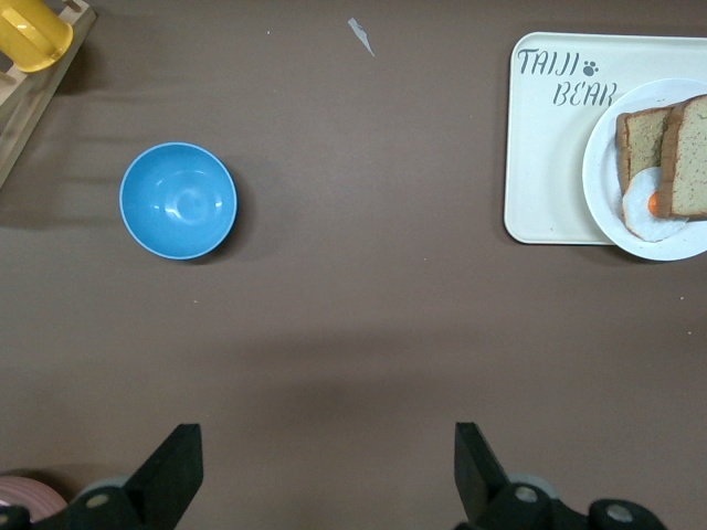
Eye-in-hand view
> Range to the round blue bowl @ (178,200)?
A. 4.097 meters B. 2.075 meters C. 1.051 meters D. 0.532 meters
D
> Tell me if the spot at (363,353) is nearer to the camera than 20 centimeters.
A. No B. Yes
A
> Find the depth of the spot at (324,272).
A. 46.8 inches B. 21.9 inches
B
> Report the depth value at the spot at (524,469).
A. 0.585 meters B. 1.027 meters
A
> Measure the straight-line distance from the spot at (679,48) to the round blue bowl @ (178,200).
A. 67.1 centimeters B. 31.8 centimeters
A
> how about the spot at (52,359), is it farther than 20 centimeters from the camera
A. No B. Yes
B
